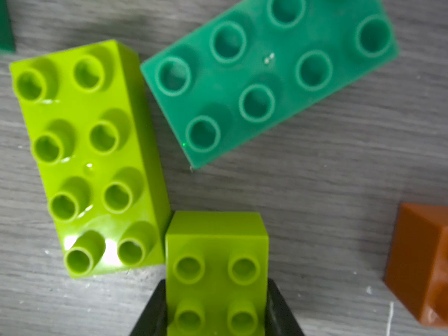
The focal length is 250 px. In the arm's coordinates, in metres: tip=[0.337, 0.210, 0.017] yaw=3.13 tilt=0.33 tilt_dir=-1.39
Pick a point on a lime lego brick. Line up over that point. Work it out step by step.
Lime lego brick: pixel (216, 248)
Where the gripper would land: (220, 291)
Gap right in the image ≈ 0.000 m
Gap up in the image ≈ 0.024 m
Image right, in the arm's axes = (cos(yaw), sin(yaw)) = (cos(3.13), sin(3.13)) = (-1.000, 0.012)
Image up, in the arm's axes = (-sin(yaw), cos(yaw)) = (-0.012, -1.000)
Move = gap right · image right + gap up · image up = 0.000 · (-1.000, 0.012) + 0.024 · (-0.012, -1.000) = (0.000, -0.024) m
Target = tip + move = (0.337, 0.210) + (0.000, -0.024) = (0.337, 0.186) m
Distance to move = √(0.000² + (-0.024)²) = 0.024 m
Lined up to begin with (within 0.02 m)? 0.024 ≥ 0.02, so no
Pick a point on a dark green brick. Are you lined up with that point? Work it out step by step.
Dark green brick: pixel (269, 53)
Where the gripper would land: (220, 291)
Gap right in the image ≈ 0.013 m
Gap up in the image ≈ 0.077 m
Image right, in the arm's axes = (cos(yaw), sin(yaw)) = (cos(3.13), sin(3.13)) = (-1.000, 0.012)
Image up, in the arm's axes = (-sin(yaw), cos(yaw)) = (-0.012, -1.000)
Move = gap right · image right + gap up · image up = 0.013 · (-1.000, 0.012) + 0.077 · (-0.012, -1.000) = (-0.014, -0.077) m
Target = tip + move = (0.337, 0.210) + (-0.014, -0.077) = (0.323, 0.133) m
Distance to move = √((-0.014)² + (-0.077)²) = 0.078 m
Lined up (within 0.02 m)? 0.078 ≥ 0.02, so no
